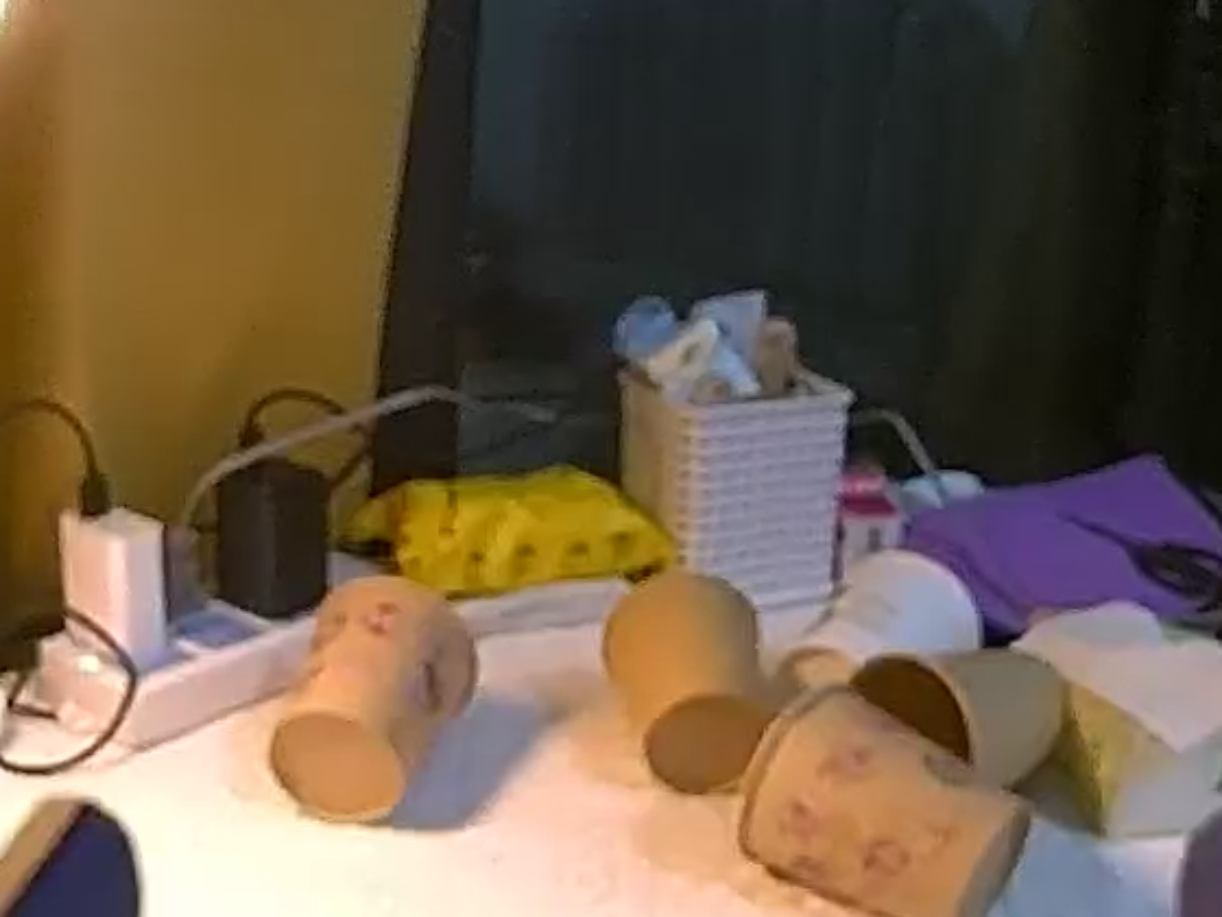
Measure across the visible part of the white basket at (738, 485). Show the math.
True size ≈ 11.4 cm
Edge pixels: (625, 486), (839, 486)
Size in pixels = 839 - 625 = 214 px
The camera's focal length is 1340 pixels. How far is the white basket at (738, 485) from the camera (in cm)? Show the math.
Distance = focal length × true size / size in pixels = 1340 × 11.4 / 214 = 71.4 cm
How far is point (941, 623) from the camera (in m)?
0.57
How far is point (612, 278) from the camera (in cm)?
84.6
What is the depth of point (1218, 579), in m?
0.66
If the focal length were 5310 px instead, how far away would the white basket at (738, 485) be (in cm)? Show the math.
Distance = focal length × true size / size in pixels = 5310 × 11.4 / 214 = 282.9 cm
